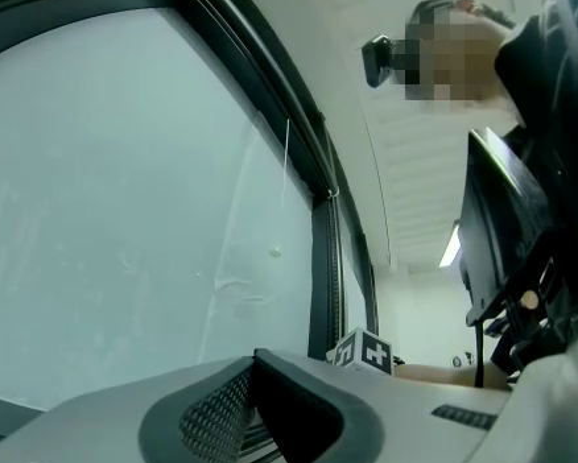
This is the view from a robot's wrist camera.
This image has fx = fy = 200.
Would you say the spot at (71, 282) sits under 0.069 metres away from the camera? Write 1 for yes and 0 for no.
0

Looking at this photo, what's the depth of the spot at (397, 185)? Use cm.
199.3 centimetres

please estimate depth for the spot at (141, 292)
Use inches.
6.4 inches

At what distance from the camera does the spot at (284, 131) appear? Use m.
0.607 metres

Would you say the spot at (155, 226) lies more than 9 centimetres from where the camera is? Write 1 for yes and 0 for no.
1

